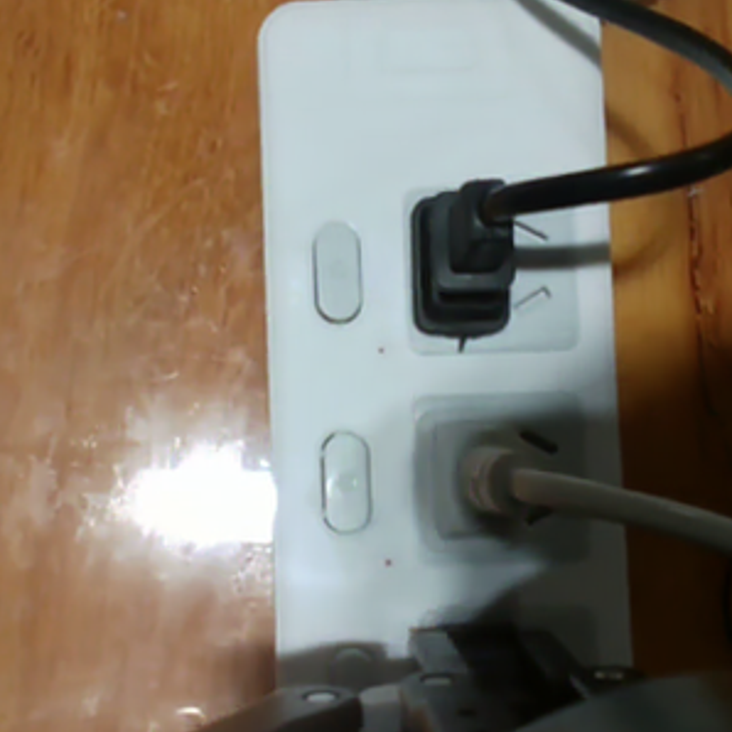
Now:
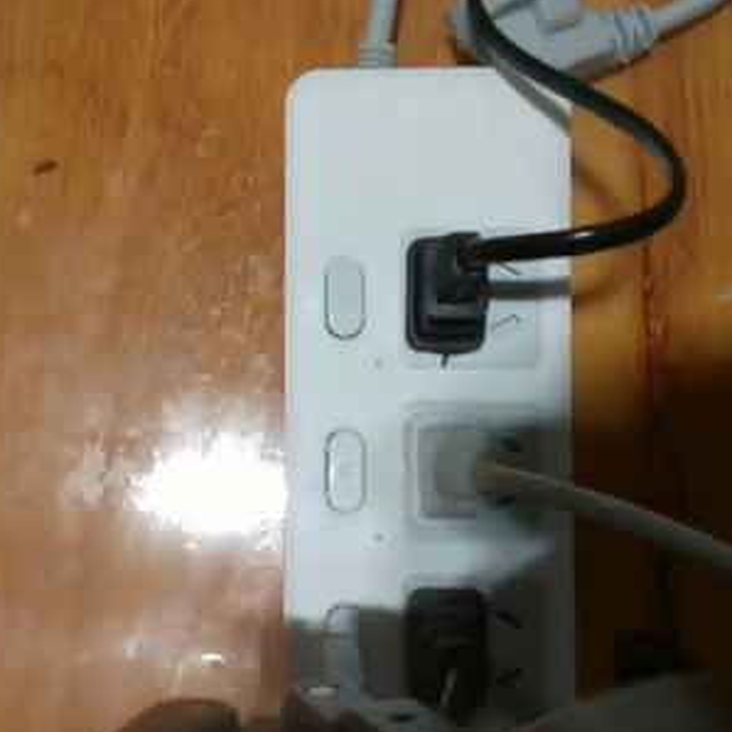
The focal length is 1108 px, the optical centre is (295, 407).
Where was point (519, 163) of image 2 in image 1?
[542, 105]
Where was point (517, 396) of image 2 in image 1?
[550, 385]
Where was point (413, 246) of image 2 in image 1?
[419, 208]
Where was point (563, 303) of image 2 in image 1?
[602, 272]
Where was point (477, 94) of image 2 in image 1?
[487, 23]
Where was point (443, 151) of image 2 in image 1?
[449, 92]
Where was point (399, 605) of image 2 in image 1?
[415, 643]
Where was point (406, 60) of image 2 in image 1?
out of view
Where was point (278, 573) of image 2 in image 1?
[266, 607]
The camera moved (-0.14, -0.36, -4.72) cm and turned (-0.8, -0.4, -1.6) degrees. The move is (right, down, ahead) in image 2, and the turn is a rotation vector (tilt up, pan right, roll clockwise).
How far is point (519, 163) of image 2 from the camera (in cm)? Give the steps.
Same point in image 1: (542, 105)
Lens distortion: small
Corrected for the turn = (542, 105) rotated by (0.8, 0.4, 1.6) degrees = (560, 95)
Disparity in y = 95 - 163 = -68 px
Pixels from centre = 95 - 407 = -312 px
Depth = (focal length * move down - pixels from centre * move ahead) / disparity = (1108 * (-0.36) - (-312) * (-4.72)) / (-68) = (-398.88 - 1472.64) / (-68) = -1871.52 / (-68) = 27.5 cm
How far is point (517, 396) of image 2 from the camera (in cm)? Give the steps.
Same point in image 1: (550, 385)
Lens distortion: small
Corrected for the turn = (550, 385) rotated by (0.8, 0.4, 1.6) degrees = (559, 377)
Disparity in x = 559 - 517 = 42 px
Pixels from centre = 559 - 295 = 264 px
Depth = (focal length * move right - pixels from centre * move ahead) / disparity = (1108 * (-0.14) - 264 * (-4.72)) / 42 = (-155.12 - (-1246.08)) / 42 = 1090.96 / 42 = 26.0 cm
